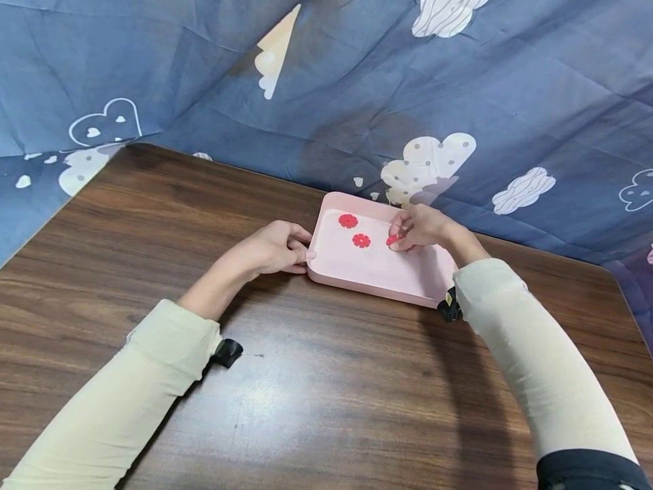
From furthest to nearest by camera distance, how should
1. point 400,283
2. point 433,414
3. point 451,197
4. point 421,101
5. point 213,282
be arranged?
point 451,197
point 400,283
point 421,101
point 433,414
point 213,282

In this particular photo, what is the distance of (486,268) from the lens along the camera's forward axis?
0.359 meters

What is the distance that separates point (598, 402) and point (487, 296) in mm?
133

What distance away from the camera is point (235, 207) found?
0.554 metres

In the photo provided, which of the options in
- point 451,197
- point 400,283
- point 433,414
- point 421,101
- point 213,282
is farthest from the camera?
point 451,197

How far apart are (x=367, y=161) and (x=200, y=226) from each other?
0.300 metres

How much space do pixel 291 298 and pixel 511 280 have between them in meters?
0.288

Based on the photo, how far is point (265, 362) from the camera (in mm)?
414

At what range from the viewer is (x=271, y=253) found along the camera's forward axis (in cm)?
38.5

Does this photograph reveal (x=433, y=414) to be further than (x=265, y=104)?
No

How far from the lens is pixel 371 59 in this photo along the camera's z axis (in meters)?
0.413

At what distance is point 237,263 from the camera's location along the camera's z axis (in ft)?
1.176

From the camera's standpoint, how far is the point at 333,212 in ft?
1.883

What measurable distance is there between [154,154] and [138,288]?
0.284 metres

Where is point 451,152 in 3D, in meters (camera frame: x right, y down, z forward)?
(0.198, -0.163, 0.497)

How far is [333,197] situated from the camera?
577 millimetres

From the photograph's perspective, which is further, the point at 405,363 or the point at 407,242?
the point at 407,242

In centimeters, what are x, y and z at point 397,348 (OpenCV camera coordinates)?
(10.1, 16.3, 45.2)

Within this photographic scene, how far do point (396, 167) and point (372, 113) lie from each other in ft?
0.374

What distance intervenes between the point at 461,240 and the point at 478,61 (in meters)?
0.257

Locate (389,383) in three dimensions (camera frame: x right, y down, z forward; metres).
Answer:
(0.084, 0.202, 0.421)

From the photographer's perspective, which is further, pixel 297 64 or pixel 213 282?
pixel 297 64

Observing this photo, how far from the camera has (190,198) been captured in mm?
542
